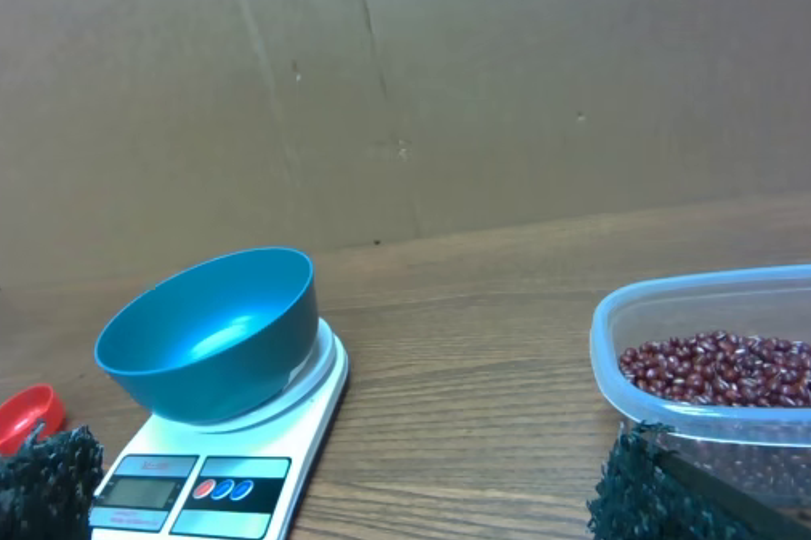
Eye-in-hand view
Operator: what in-plane offset gets the end effector aligned with the white scale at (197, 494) in the wrist cam view
I need it in inches. Count right and up as positive.
Robot: (-4.0, -7.8)
Operator: Please say if the blue bowl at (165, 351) is on the left or right of the tool.
Robot: left
Operator: If we only count the gripper's forward direction, how far is the white scale from the fingertips (inches)?
Robot: 6.7
